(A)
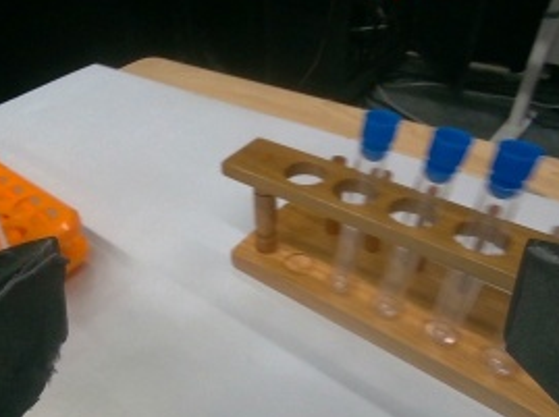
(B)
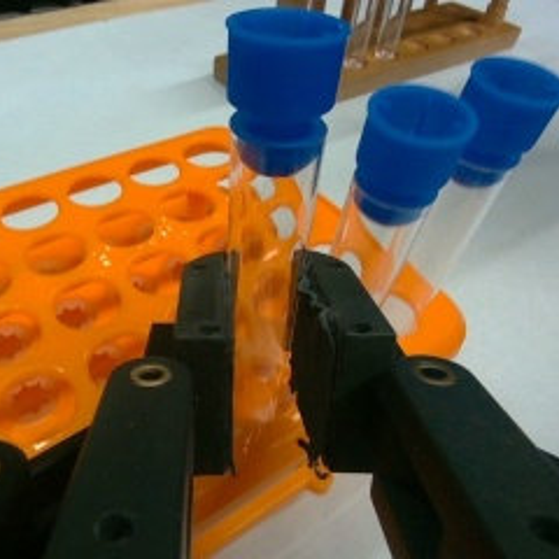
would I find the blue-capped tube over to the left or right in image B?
right
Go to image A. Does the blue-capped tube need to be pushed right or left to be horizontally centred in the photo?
left
